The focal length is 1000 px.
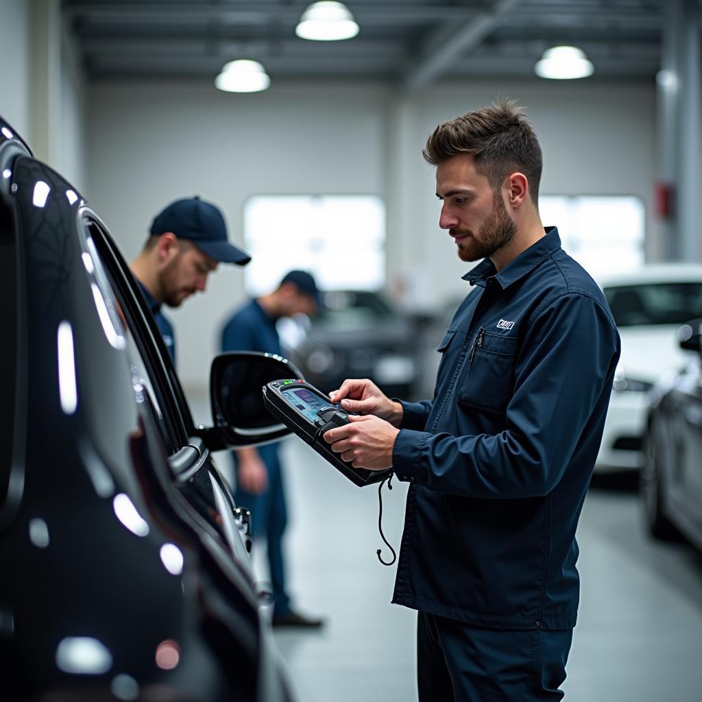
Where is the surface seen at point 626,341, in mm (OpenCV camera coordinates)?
(2166, -73, 7883)

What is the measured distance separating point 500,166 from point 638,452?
5903 mm

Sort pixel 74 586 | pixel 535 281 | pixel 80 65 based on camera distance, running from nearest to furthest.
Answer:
pixel 74 586
pixel 535 281
pixel 80 65

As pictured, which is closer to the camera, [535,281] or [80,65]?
[535,281]

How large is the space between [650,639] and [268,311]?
2.43 meters

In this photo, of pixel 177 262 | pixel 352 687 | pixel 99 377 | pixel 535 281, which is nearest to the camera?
pixel 99 377

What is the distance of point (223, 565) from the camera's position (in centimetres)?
115

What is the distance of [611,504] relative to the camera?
25.0 feet

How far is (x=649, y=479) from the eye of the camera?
21.0 ft

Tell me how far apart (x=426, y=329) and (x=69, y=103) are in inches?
242

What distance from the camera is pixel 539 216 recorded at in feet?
7.23

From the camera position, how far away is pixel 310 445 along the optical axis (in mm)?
2002

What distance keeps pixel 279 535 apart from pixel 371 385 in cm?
282

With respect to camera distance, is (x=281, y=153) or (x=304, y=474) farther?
(x=281, y=153)

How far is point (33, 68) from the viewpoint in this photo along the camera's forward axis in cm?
908

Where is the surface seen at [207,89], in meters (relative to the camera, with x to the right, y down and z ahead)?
(-2.59, -4.71, 18.05)

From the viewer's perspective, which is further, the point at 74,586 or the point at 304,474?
the point at 304,474

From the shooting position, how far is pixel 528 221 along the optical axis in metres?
2.12

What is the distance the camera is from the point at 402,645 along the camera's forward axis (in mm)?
4707

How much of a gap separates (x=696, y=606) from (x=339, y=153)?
46.2 feet

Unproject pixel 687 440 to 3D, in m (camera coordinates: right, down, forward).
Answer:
(1.82, 0.48, 5.43)

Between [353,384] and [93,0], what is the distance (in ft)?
39.7

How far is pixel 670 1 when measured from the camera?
11438 millimetres
